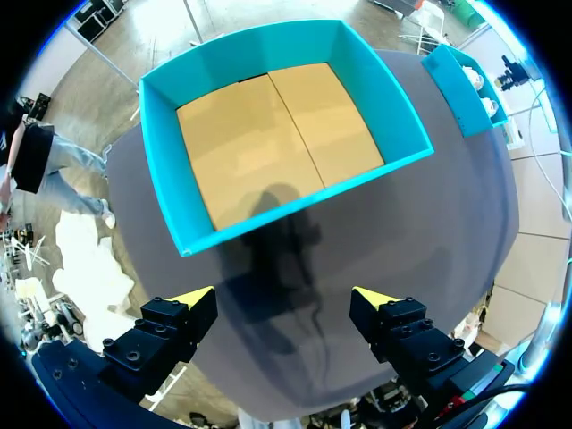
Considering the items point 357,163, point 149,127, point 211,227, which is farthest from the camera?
point 357,163

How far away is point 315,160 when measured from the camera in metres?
0.330

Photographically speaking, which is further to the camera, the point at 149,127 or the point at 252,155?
the point at 252,155

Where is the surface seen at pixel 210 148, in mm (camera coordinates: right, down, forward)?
(-137, -130, 316)

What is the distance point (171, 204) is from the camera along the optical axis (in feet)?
0.632

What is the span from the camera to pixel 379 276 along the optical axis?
353 millimetres

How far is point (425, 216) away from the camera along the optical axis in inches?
14.00

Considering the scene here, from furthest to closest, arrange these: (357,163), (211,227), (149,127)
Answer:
1. (357,163)
2. (211,227)
3. (149,127)

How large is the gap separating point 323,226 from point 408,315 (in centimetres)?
27.9

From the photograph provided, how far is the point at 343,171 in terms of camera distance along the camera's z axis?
13.14 inches

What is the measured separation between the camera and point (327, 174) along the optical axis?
0.332 m

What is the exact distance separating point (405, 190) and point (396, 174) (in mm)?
41

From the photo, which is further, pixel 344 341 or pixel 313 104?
pixel 344 341

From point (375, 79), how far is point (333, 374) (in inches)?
25.99

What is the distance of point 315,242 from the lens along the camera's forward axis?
341 mm

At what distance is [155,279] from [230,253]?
190 millimetres

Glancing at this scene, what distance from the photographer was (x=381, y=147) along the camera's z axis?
32.5cm

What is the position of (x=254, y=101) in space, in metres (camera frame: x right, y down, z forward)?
(-0.059, -0.230, 0.316)

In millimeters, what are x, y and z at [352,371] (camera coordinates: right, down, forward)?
(185, 414, 364)

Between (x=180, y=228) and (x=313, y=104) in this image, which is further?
(x=313, y=104)

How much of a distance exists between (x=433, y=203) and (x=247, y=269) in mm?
451

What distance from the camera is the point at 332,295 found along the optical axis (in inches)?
13.69

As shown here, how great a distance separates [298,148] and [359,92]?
0.179m
